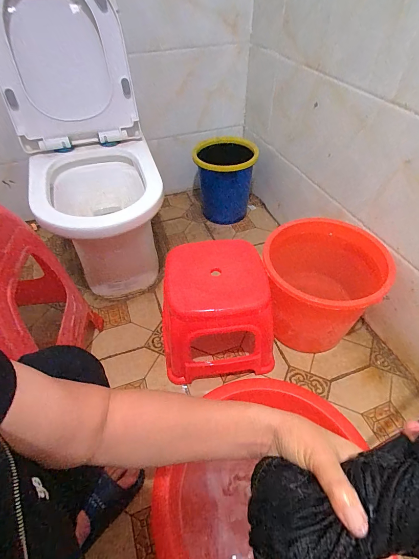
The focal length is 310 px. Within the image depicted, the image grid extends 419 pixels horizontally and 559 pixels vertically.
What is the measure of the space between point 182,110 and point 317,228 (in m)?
0.799

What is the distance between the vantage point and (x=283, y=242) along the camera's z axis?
0.908 metres

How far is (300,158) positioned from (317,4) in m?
0.417

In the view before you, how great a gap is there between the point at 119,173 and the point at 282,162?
0.605m

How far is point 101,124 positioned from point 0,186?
50.0 centimetres

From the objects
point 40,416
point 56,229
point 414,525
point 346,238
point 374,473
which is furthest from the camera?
point 346,238

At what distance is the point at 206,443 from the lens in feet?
1.132

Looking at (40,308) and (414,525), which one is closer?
(414,525)

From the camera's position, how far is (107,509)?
23.65 inches

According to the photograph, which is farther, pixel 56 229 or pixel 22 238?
pixel 56 229

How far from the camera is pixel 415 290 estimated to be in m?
0.762

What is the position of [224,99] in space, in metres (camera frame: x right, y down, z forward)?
(0.062, -0.752, 1.295)

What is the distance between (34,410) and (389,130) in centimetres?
88.8

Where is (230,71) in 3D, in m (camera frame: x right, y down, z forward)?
(0.084, -0.812, 1.210)

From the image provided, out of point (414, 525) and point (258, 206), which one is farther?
point (258, 206)

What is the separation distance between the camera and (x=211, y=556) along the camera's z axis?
53.5cm

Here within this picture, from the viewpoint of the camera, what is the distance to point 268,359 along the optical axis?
867 mm

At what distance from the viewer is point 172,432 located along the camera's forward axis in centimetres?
35.4

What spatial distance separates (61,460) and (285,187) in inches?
45.87

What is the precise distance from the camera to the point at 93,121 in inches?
35.18

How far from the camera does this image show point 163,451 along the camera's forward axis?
35.2 centimetres

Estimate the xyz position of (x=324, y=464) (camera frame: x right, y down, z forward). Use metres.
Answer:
(0.103, 0.164, 0.270)

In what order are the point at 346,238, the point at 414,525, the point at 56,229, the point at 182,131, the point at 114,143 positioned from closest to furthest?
the point at 414,525
the point at 56,229
the point at 346,238
the point at 114,143
the point at 182,131
